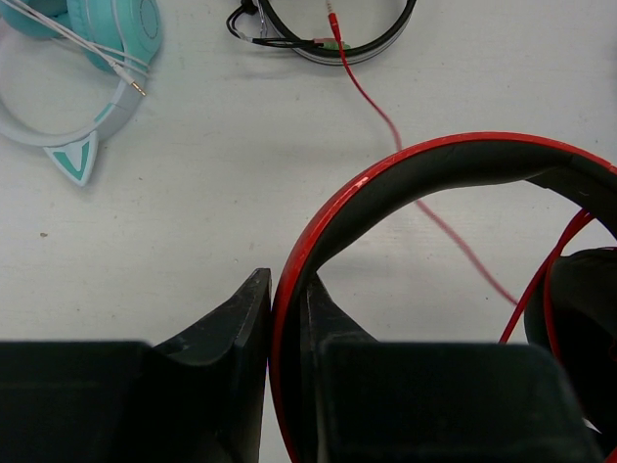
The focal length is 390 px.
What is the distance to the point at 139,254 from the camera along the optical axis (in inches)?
13.95

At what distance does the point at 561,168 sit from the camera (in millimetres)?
147

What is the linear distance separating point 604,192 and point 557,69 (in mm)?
297

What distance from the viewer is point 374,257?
0.355 m

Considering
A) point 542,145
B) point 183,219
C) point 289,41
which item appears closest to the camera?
point 542,145

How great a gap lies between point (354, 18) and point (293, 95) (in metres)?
0.100

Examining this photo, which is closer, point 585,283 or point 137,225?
point 585,283

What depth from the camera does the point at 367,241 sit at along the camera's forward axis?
0.357m

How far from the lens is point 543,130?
14.56 inches

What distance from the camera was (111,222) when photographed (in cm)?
35.8

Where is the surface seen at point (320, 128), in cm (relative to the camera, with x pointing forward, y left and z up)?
(36.9, -1.1, 9.8)

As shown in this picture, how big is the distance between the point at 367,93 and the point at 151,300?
0.931 ft

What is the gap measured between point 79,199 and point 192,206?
4.30 inches

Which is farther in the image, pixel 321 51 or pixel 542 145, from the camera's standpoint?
pixel 321 51

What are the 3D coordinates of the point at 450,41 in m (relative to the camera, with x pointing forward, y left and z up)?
(0.380, -0.140, 0.187)

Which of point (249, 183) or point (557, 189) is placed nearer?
point (557, 189)

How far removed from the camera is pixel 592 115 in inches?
14.63

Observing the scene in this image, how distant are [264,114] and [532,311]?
0.945 feet

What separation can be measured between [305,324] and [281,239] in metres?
0.268

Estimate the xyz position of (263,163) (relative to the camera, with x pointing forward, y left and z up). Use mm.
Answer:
(365, 43, 64)

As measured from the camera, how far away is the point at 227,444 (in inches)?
2.75

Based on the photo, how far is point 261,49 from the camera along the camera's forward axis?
379 millimetres

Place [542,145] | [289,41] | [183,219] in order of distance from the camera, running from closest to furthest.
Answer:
1. [542,145]
2. [289,41]
3. [183,219]
